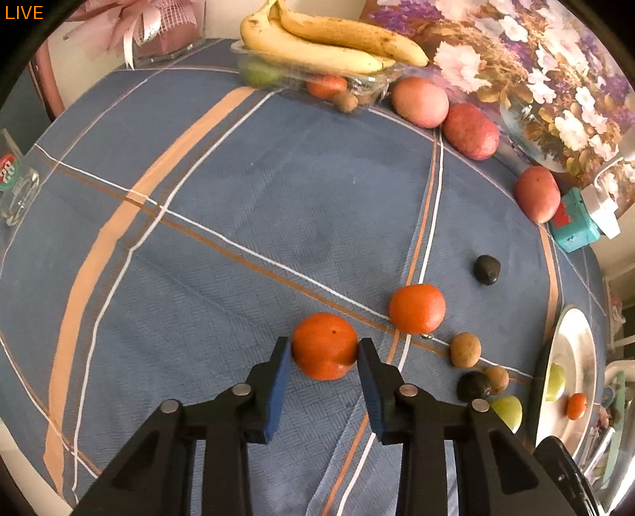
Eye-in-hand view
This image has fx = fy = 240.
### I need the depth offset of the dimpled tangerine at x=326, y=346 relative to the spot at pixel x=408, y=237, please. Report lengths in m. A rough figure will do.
Just about -0.06 m.

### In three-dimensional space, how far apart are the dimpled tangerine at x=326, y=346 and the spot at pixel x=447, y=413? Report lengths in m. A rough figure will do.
Roughly 0.07 m in a straight line.

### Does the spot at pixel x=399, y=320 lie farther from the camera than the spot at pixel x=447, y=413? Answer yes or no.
Yes

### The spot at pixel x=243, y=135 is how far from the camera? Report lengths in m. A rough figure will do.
Looks like 0.18 m.

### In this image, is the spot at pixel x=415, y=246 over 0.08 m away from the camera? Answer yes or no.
Yes

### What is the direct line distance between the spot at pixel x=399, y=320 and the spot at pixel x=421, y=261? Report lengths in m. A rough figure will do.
Straight line: 0.06 m.

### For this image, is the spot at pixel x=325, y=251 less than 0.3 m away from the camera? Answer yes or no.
Yes

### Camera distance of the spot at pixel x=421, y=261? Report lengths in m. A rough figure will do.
The camera is 0.18 m from the spot at pixel x=421, y=261.

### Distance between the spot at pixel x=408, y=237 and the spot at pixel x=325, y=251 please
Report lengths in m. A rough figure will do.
I'd say 0.07 m.

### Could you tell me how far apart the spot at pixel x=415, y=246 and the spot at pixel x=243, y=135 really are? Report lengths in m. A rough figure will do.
It comes to 0.18 m.

